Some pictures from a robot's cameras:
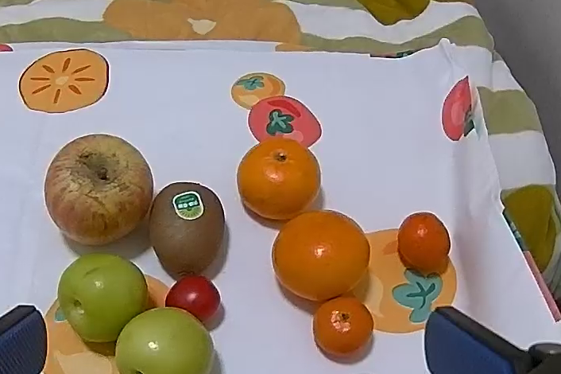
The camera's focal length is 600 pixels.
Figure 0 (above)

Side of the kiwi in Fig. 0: left.
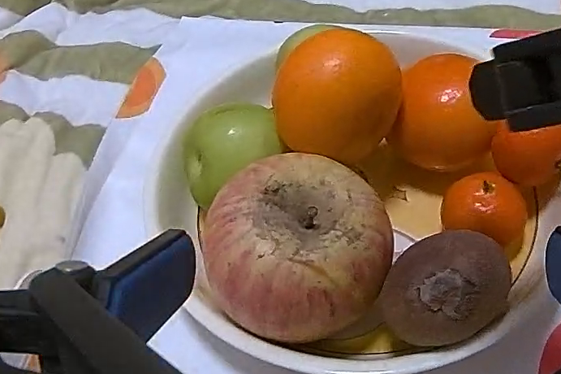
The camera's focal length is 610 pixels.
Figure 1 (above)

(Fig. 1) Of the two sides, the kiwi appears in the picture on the right.
